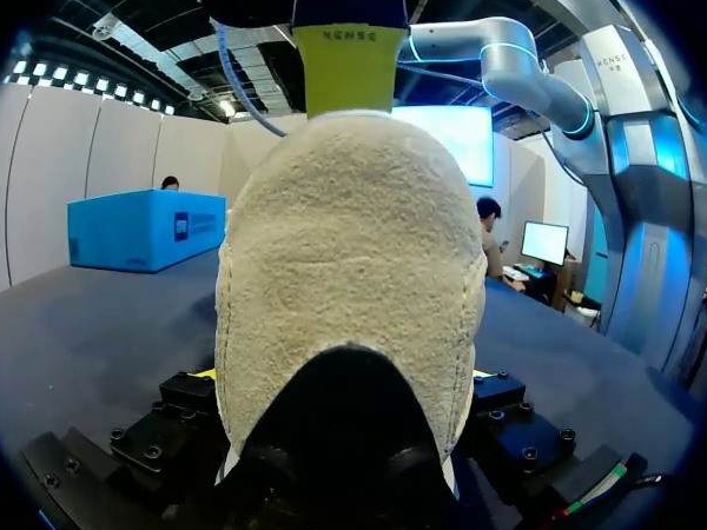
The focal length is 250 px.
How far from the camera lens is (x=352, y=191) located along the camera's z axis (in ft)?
0.161

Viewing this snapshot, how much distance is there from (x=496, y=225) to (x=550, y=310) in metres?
2.182

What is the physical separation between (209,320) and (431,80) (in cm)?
463.8

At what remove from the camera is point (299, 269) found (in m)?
0.049

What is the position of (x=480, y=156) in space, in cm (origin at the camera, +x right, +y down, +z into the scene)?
(94.3, -80.5, 154.8)

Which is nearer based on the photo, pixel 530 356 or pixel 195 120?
pixel 530 356

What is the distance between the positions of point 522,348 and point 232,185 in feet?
9.125

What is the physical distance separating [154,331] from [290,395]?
201 mm

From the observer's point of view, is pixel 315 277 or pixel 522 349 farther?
pixel 522 349

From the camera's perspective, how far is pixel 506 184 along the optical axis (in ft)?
6.842

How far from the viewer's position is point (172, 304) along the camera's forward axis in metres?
0.221

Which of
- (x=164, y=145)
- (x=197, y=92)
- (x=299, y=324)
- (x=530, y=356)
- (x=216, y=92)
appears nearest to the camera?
(x=299, y=324)

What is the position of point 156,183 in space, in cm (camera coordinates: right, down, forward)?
(-192.9, -81.7, 178.2)

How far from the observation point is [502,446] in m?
0.041

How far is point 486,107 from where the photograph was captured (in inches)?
57.05

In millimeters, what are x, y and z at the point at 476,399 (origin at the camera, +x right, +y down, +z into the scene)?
(39, 42, 63)

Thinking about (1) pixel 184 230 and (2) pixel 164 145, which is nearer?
(1) pixel 184 230

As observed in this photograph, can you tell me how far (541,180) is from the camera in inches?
89.60

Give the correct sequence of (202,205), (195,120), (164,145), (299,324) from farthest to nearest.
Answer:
(195,120), (164,145), (202,205), (299,324)

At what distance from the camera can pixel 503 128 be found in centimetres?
308.4

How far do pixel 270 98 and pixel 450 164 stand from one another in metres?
5.431

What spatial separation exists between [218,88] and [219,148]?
2.522 metres

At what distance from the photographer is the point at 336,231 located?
0.161 feet
